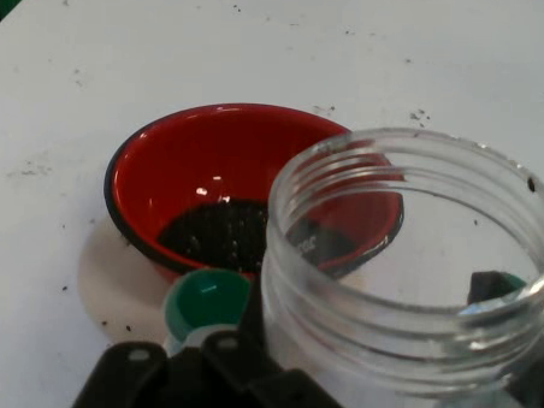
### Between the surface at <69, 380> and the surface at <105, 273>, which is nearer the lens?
The surface at <69, 380>, by the look of it.

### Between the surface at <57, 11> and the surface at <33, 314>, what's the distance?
Best guess: 14.6 inches.

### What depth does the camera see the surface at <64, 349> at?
14.2 inches, roughly.

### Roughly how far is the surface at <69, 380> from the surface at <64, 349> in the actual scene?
Somewhere around 0.8 inches.

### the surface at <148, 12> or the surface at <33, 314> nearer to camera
Should be the surface at <33, 314>.

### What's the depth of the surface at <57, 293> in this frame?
Approximately 15.3 inches.

